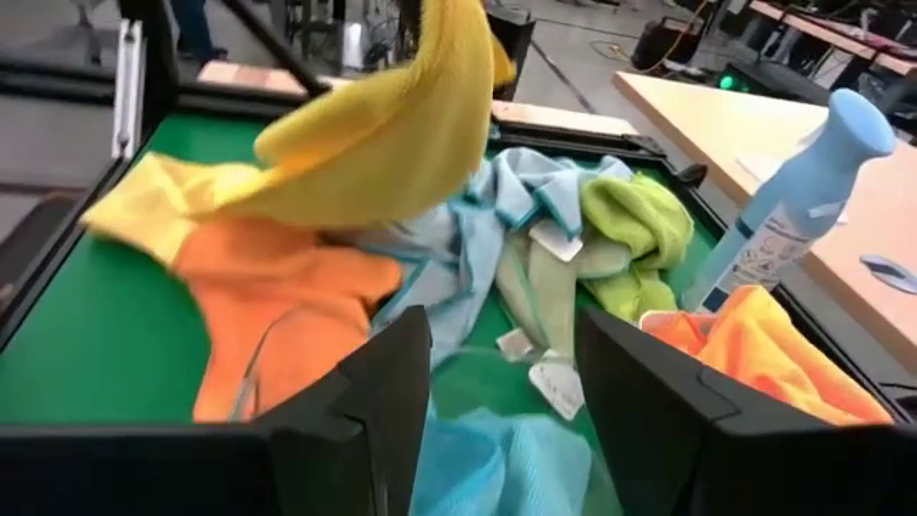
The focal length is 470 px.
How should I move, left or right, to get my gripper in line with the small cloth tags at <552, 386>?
Right
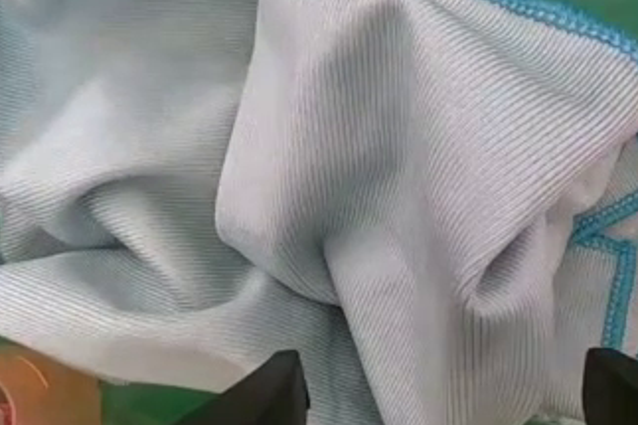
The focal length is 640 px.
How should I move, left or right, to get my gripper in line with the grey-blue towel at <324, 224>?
Left
